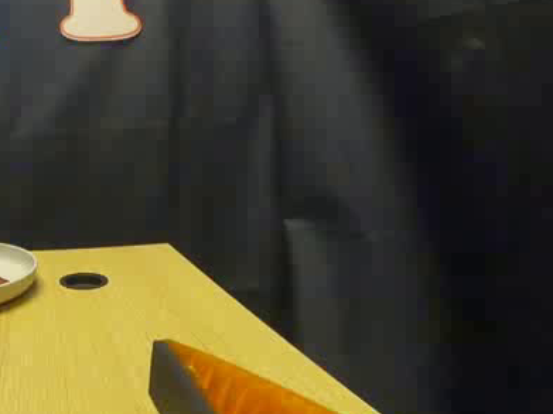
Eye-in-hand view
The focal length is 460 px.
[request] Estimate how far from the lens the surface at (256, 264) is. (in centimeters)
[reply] 89.7
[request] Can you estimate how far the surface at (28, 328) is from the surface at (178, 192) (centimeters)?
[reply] 55.4
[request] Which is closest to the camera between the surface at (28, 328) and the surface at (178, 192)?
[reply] surface at (28, 328)
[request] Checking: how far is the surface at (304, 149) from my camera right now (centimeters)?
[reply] 83.7
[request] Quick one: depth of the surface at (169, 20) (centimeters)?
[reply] 81.1
